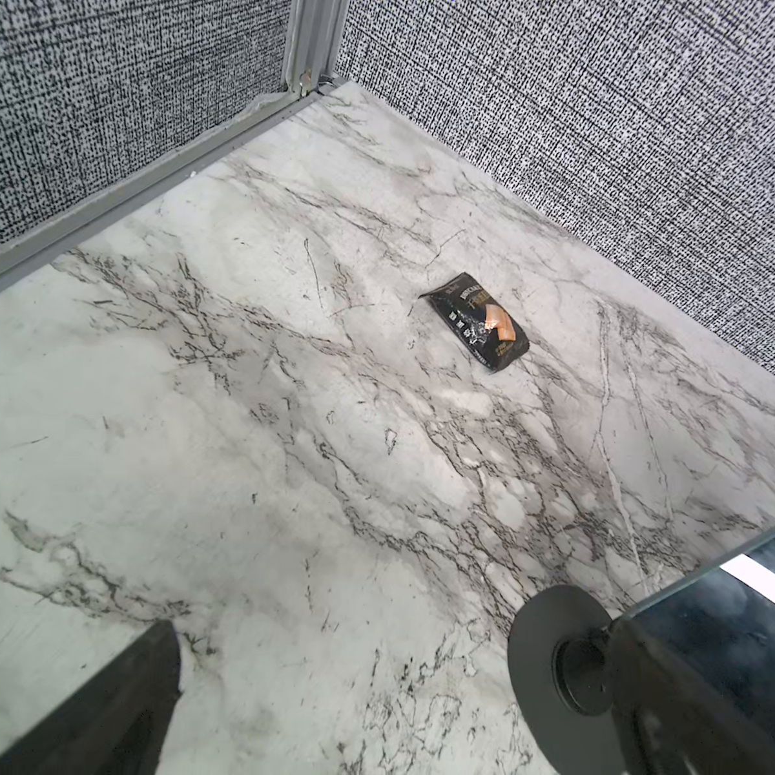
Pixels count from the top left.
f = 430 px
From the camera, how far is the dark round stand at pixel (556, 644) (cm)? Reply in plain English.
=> The camera is separated from the dark round stand at pixel (556, 644) by 23.0 cm.
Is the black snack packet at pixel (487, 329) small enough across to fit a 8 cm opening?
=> yes
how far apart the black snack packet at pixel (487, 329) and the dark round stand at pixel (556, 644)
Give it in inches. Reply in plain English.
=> The distance of the black snack packet at pixel (487, 329) from the dark round stand at pixel (556, 644) is about 7.2 in.
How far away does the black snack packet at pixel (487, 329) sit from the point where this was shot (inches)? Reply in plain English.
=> In camera coordinates, the black snack packet at pixel (487, 329) has a depth of 12.1 in.
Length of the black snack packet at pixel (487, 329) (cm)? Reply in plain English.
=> The overall length of the black snack packet at pixel (487, 329) works out to 7.0 cm.
